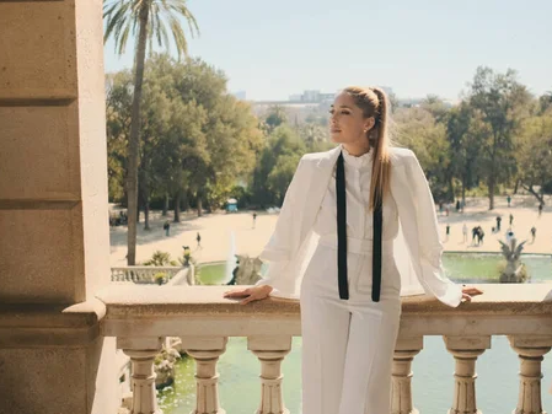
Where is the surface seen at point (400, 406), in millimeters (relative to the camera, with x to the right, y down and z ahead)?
(555, 891, 3509)

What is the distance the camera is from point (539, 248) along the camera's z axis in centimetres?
4170

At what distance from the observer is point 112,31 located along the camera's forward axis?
101 ft

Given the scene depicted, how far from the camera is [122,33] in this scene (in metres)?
31.1

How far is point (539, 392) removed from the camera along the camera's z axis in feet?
11.7

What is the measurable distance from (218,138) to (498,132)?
21029 millimetres

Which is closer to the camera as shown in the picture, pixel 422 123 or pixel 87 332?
pixel 87 332

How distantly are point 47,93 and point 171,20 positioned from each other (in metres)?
29.5

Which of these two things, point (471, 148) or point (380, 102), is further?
point (471, 148)

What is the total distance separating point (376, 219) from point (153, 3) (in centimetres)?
2958

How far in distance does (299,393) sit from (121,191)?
26466mm

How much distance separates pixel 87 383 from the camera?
3535 mm

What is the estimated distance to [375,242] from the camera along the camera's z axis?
10.4 ft

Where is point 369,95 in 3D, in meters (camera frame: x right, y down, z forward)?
(0.39, -0.46, 3.24)

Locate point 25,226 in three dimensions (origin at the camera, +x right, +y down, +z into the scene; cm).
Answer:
(-110, 9, 351)

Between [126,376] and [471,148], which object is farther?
[471,148]

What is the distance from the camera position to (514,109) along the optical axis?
56.6 meters

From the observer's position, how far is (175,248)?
4213cm

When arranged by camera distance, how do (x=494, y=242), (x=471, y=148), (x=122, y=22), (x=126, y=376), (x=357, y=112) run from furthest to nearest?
(x=471, y=148) → (x=494, y=242) → (x=122, y=22) → (x=126, y=376) → (x=357, y=112)

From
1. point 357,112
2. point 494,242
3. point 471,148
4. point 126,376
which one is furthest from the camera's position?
point 471,148

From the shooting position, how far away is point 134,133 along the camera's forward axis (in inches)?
1249

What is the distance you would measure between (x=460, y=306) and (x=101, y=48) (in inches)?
79.3

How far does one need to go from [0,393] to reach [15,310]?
42 cm
